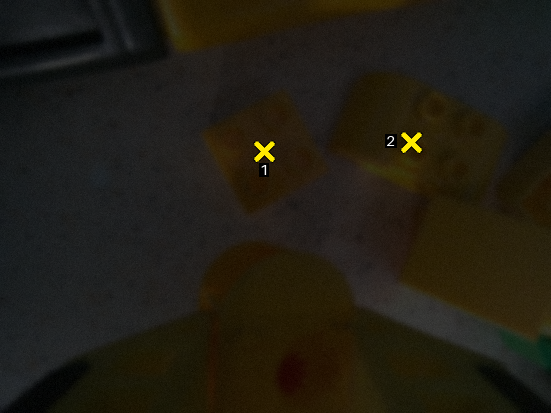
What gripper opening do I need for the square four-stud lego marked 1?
3.1cm

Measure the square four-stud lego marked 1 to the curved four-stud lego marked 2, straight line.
5.0cm

